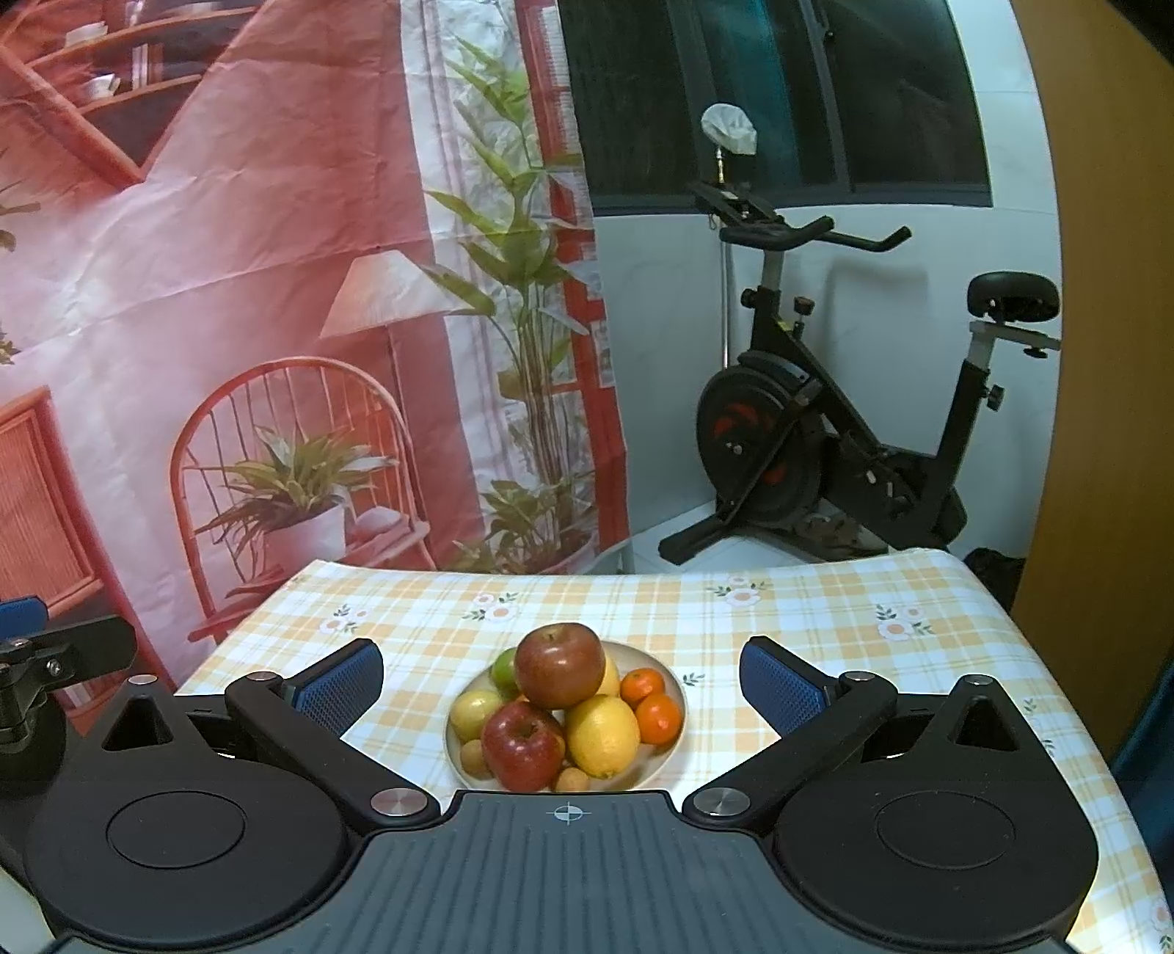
Between the exercise bike near (784, 442) and the beige plate, what's closest to the camera?
Answer:
the beige plate
If I'm looking through this camera, how far away is the large red apple near (560, 664)?
Answer:
approximately 0.362 m
Estimate how far from the lens the lemon near (601, 726) is.
Answer:
approximately 0.360 m
Quick check: width of the large red apple near (560, 664)?
Answer:
approximately 0.064 m
